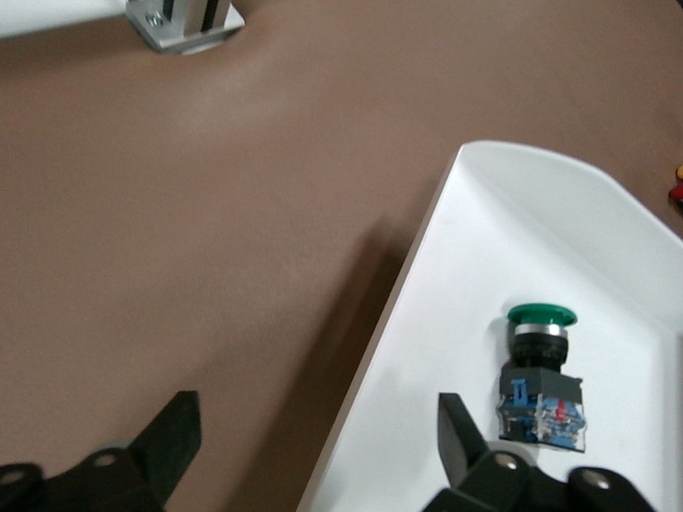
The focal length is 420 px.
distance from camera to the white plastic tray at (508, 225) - 292 mm.
